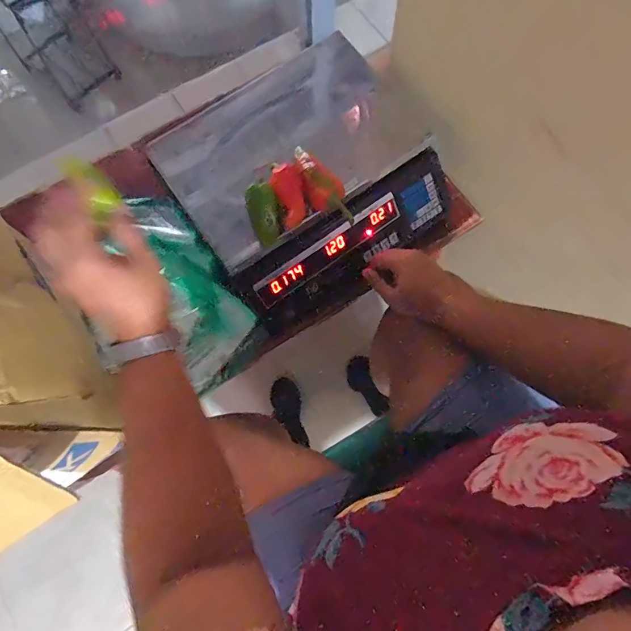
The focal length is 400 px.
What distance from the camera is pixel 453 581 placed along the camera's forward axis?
194mm

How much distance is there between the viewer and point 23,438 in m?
0.36

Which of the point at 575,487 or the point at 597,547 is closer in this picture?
the point at 597,547

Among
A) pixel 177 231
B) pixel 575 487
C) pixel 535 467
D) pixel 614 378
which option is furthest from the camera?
pixel 177 231

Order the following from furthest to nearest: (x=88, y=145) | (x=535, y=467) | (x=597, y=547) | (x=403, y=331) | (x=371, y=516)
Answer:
(x=88, y=145)
(x=403, y=331)
(x=371, y=516)
(x=535, y=467)
(x=597, y=547)

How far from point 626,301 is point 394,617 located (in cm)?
48.9

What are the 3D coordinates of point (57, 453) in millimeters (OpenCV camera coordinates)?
(-266, 142, 411)

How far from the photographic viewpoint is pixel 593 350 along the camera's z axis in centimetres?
37.1

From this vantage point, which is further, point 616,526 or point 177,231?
point 177,231

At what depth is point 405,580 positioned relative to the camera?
20.6 centimetres

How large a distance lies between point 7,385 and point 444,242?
56.8 centimetres

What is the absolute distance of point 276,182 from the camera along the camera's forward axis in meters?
0.49

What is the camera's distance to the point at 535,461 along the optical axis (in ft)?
0.77

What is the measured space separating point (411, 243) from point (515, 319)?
0.692 feet

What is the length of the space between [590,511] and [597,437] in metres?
0.05

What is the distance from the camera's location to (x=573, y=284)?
0.55 m

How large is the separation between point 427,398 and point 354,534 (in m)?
0.27

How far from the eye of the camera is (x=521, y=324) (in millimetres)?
431

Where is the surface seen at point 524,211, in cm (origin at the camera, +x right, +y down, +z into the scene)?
(28.4, -14.2, 54.2)

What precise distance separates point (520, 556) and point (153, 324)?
11.49 inches

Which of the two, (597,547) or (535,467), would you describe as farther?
(535,467)

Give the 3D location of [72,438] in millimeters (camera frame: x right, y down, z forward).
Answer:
(-257, 130, 422)

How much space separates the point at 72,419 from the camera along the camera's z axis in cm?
41.1
